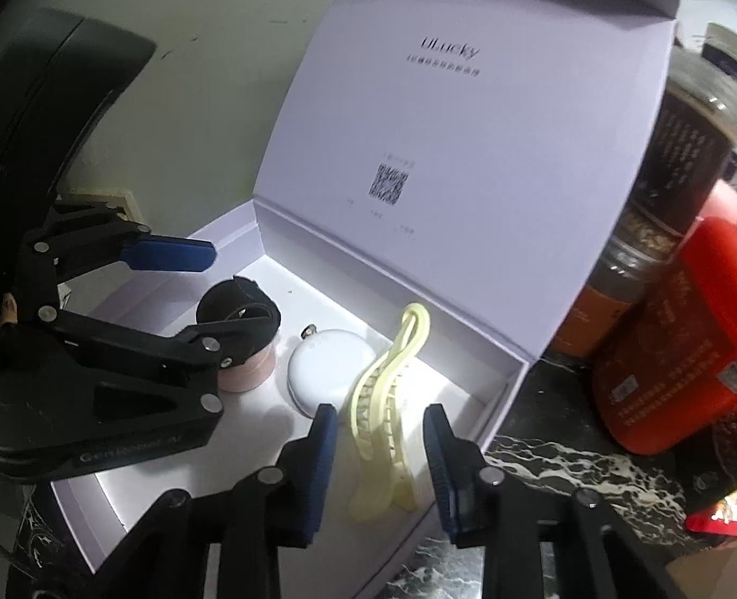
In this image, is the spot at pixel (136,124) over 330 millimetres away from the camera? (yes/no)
yes
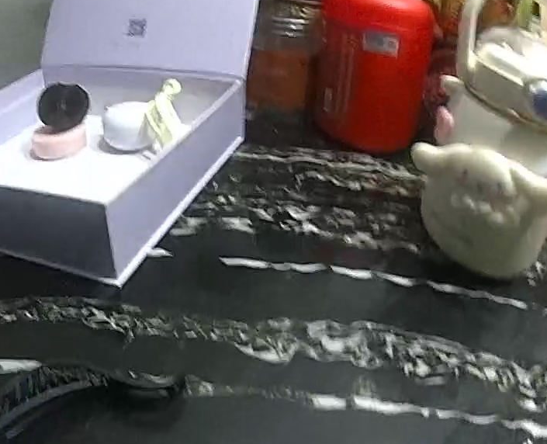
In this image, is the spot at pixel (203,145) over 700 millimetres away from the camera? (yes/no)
no
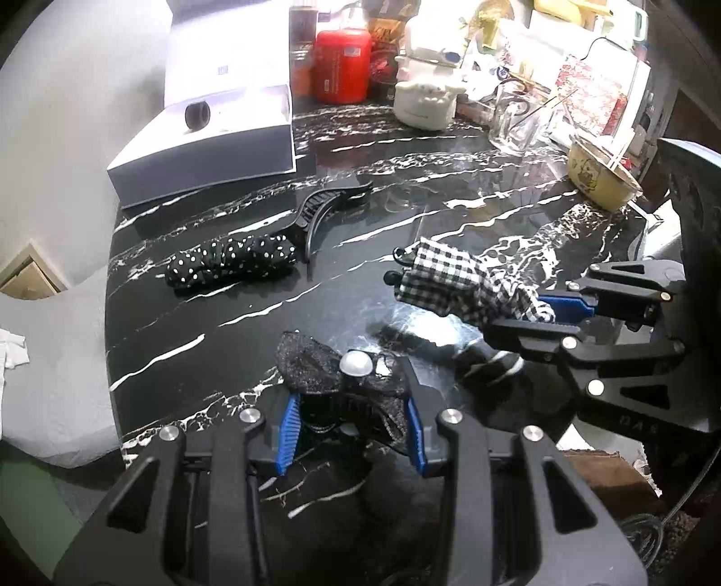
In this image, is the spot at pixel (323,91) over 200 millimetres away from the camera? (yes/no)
yes
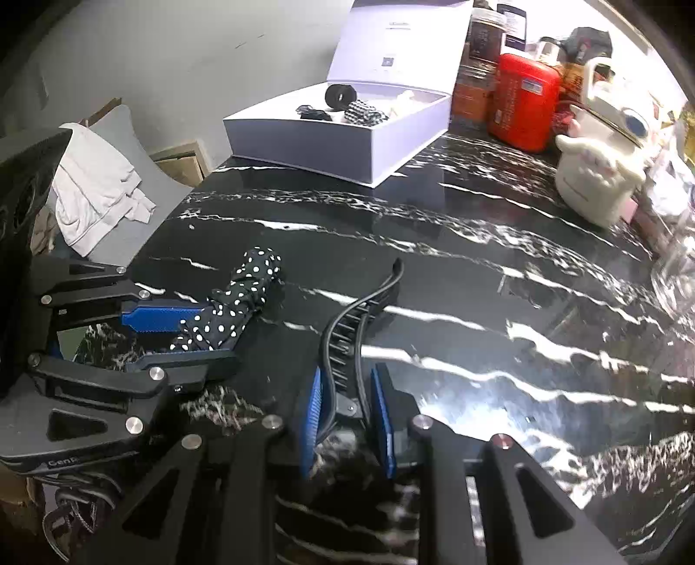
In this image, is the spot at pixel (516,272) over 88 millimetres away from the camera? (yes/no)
yes
